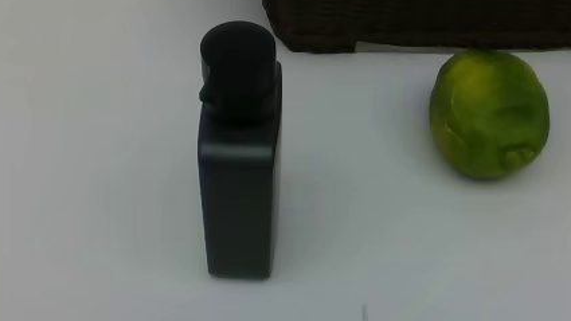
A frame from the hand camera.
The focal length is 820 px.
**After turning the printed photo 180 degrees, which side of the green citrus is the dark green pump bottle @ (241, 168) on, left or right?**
Right.

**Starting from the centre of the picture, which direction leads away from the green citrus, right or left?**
Left.

